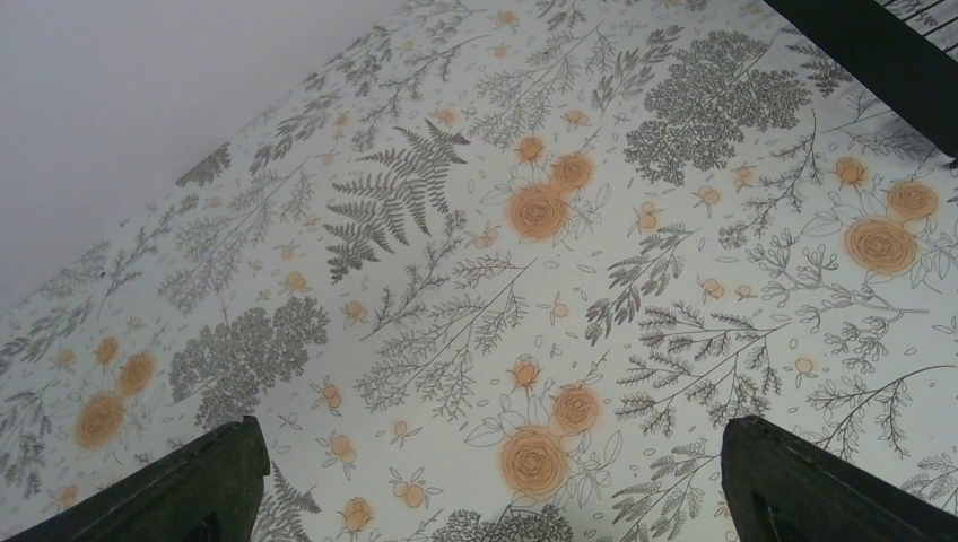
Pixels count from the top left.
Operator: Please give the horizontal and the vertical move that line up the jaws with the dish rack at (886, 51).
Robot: 24.7 centimetres to the right, 6.8 centimetres up
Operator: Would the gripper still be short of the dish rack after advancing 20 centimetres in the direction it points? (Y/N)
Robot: Y
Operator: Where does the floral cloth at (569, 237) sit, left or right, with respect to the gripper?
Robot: right
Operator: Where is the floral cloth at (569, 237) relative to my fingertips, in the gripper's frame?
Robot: 5.8 centimetres to the right, 5.5 centimetres down, 25.5 centimetres forward
